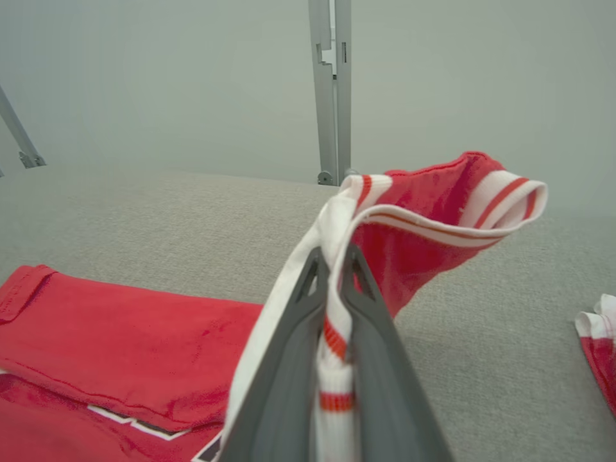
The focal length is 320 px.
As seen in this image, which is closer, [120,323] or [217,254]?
[120,323]

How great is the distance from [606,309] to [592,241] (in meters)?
0.124

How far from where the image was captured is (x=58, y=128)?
0.955 metres

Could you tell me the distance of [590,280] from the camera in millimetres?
254

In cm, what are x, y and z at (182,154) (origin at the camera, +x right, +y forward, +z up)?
(-33.9, 86.5, 20.6)

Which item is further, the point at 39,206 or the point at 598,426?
the point at 39,206

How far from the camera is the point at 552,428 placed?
16.7 centimetres

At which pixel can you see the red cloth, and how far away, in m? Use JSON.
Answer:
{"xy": [106, 347], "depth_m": 0.232}

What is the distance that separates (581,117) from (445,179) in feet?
1.983

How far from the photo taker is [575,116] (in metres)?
0.529

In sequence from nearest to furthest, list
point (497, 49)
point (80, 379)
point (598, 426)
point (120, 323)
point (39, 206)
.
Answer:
point (598, 426)
point (80, 379)
point (120, 323)
point (39, 206)
point (497, 49)

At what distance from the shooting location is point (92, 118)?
890 mm

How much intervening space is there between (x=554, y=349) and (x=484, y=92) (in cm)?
51.3

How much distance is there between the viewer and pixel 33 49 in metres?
0.816

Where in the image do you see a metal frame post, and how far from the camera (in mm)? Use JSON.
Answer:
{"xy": [330, 90], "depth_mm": 648}

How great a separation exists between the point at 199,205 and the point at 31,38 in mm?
841

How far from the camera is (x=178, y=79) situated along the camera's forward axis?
0.738 meters

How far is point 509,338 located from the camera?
0.214 metres

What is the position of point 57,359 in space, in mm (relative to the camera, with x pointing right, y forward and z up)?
(-179, 228, -92)
